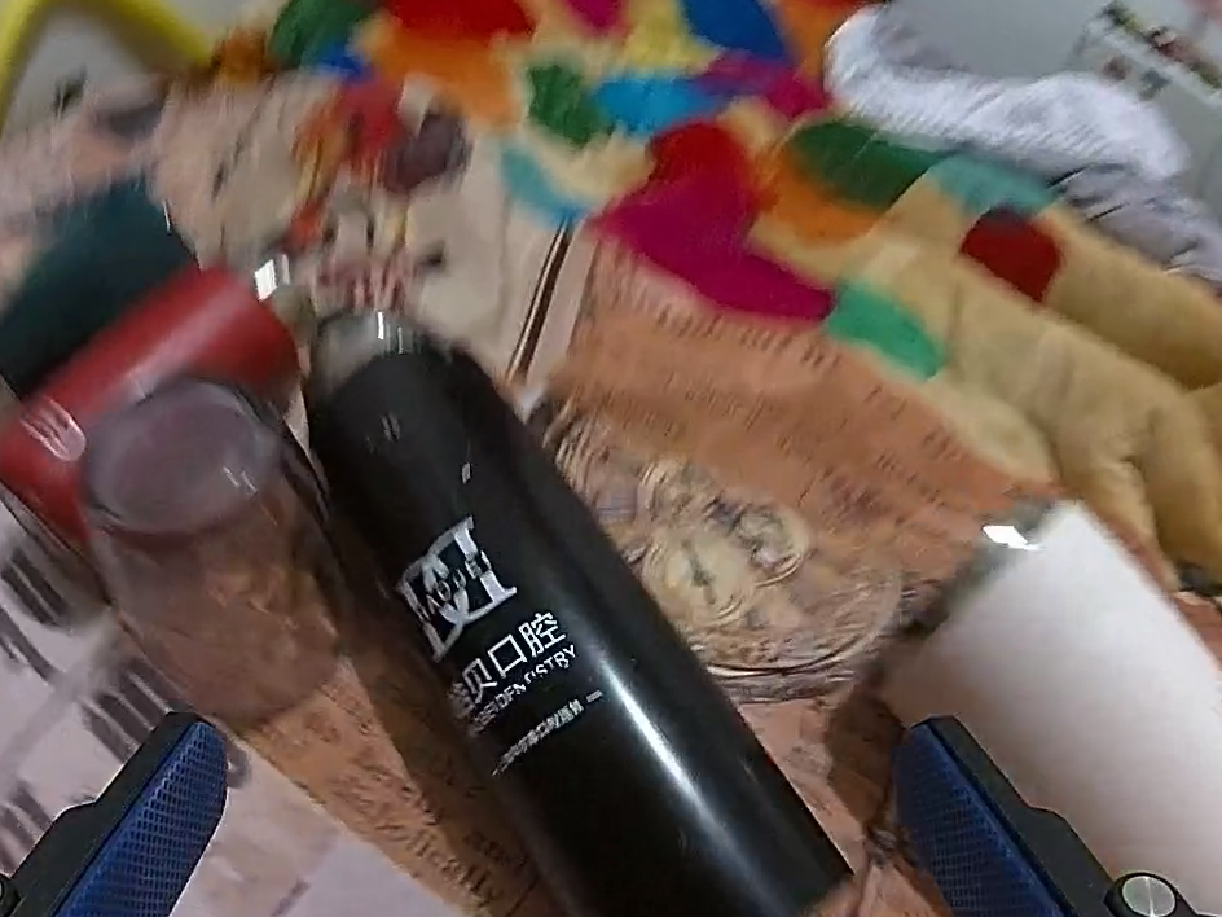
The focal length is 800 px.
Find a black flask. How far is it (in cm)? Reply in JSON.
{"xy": [660, 823], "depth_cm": 15.8}
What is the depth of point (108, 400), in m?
0.221
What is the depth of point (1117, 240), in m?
0.514
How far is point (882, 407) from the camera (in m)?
0.418
